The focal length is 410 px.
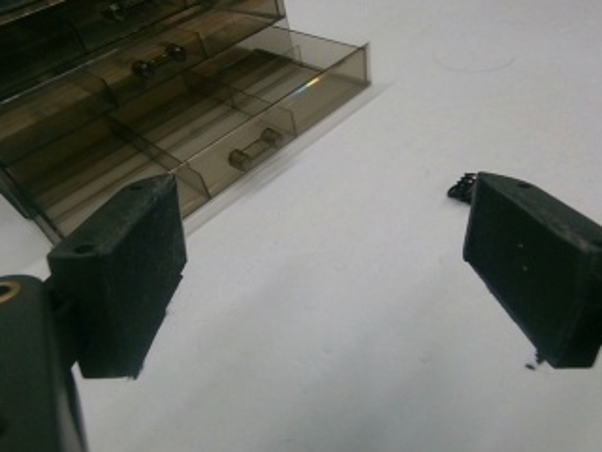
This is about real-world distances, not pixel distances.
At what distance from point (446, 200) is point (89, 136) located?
242 mm

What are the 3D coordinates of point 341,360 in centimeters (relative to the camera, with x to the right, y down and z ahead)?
(1.5, 5.1, 15.5)

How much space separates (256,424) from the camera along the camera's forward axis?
144 millimetres

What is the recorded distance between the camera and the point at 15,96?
221 millimetres

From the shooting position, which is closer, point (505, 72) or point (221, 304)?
point (221, 304)

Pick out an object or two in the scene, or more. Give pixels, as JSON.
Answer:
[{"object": "drawer organizer", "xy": [140, 104]}]

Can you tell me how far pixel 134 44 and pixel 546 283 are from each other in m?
0.259

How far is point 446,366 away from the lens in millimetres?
147

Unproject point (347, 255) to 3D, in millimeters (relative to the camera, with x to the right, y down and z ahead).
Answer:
(22, 14, 190)

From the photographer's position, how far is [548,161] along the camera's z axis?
0.691 feet

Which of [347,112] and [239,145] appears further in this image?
[347,112]

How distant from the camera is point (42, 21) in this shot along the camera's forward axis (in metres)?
0.217

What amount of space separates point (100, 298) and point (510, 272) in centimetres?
8.7

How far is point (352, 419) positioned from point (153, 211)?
0.323ft

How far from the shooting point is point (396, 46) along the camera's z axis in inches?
13.21

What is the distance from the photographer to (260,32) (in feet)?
1.105

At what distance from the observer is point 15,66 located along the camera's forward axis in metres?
0.217

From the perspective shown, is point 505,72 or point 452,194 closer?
point 452,194
